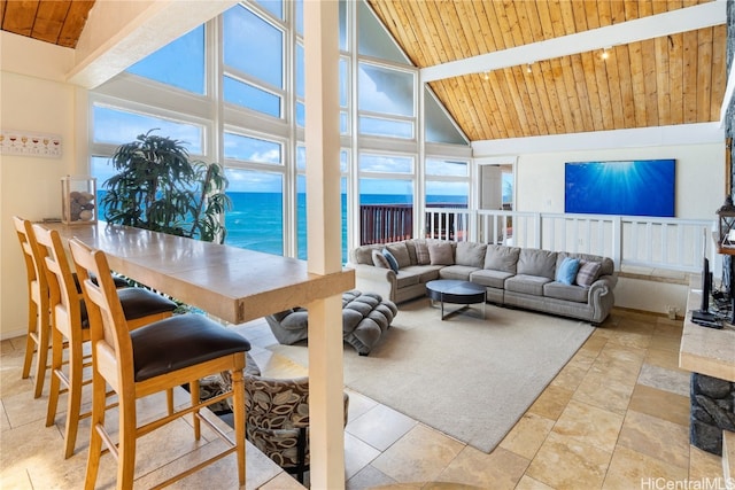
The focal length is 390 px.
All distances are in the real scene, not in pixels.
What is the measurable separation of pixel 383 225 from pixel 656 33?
199 inches

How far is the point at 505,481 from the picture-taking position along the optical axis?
2188mm

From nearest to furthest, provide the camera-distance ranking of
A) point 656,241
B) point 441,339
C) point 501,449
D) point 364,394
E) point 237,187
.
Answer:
point 501,449, point 364,394, point 441,339, point 237,187, point 656,241

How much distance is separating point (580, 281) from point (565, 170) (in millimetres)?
3438

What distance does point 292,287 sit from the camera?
4.09 ft

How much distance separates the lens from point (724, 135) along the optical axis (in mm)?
5996

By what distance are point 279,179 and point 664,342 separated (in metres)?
5.17

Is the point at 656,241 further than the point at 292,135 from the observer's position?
Yes

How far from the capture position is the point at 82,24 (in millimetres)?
3277

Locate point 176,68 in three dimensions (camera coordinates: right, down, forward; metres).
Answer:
(-2.11, -1.96, 4.31)

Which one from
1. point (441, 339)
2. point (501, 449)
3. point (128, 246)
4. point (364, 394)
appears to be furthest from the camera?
point (441, 339)

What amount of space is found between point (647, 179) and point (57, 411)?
8342 millimetres

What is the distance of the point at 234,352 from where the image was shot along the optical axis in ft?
5.11

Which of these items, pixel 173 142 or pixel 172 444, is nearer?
pixel 172 444

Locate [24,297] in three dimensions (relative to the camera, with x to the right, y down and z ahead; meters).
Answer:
(-3.05, 0.47, 3.47)

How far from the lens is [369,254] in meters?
5.96

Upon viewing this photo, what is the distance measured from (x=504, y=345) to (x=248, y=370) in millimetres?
2901

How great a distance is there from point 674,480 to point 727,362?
2.40 ft

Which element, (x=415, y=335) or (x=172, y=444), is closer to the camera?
(x=172, y=444)

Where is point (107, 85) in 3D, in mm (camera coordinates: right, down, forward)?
(-2482, -1523, 3717)

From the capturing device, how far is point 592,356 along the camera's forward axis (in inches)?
153

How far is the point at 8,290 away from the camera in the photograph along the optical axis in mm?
3377

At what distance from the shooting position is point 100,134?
3777mm
